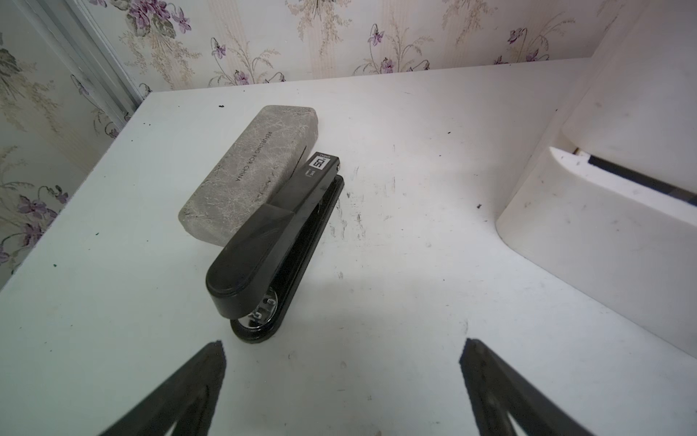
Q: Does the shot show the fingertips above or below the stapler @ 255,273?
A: In the shot, the fingertips are below the stapler @ 255,273.
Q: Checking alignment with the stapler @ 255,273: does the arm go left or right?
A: The answer is left.
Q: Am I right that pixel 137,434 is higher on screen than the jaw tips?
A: No.
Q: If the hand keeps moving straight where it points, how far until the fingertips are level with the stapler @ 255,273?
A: Roughly 44 mm.
